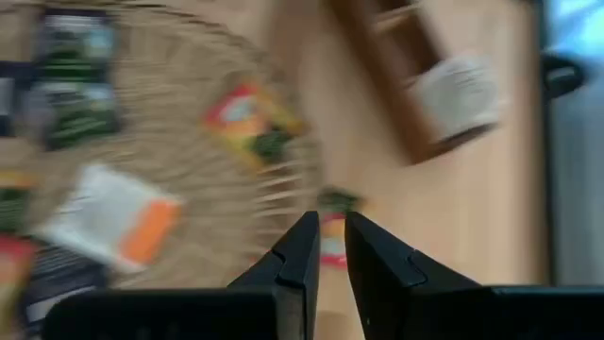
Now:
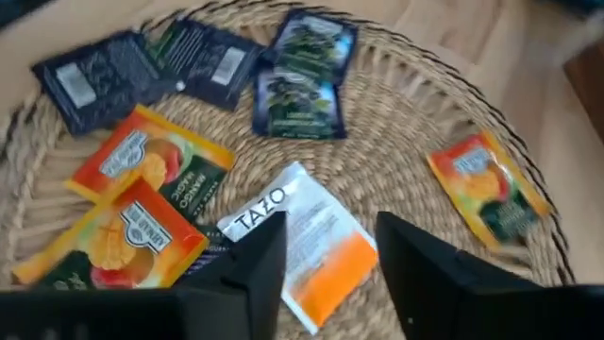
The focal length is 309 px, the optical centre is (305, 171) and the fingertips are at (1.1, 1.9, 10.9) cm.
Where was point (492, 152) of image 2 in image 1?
[256, 96]
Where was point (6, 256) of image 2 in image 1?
out of view
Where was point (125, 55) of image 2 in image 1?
out of view
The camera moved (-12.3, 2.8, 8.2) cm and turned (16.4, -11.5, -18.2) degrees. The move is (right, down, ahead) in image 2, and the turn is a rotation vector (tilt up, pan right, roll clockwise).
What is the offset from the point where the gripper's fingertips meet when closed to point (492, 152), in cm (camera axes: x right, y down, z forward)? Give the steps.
Same point in image 1: (256, 96)
Lens distortion: small
Without the rotation = (256, 96) rotated by (-16.4, 11.5, 18.2) degrees = (330, 184)
Shift in x = 330 − 492 = -162 px
Pixels from centre = 330 − 305 = 25 px
Depth = (focal length × move right − pixels from centre × move ahead) ÷ shift = (309 × (-12.3) − 25 × 8.2) ÷ (-162) = (-3800.7 − 205) ÷ (-162) = -4005.7 ÷ (-162) = 24.7 cm
Right of the camera = (x − centre x) × depth ÷ focal length = (492 − 305) × 24.7 ÷ 309 = 14.9 cm
Down from the camera = (y − centre y) × depth ÷ focal length = (152 − 171) × 24.7 ÷ 309 = -1.5 cm
From the fingertips = (right, down, depth) − fingertips = (14.9, -1.5, 24.7) − (1.1, 1.9, 10.9) = (13.8, -3.4, 13.8) cm
Between the fingers? no
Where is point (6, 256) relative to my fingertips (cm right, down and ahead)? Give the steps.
Same point in image 1: out of view, so can't triangulate
Depth ≈ 15.8 cm
Right of the camera ≈ -15.5 cm
Down from the camera ≈ 4.4 cm
From the fingertips = (right, down, depth) − fingertips = (-15.5, 4.4, 15.8) − (1.1, 1.9, 10.9) = (-16.6, 2.5, 4.9) cm
Between the fingers? no
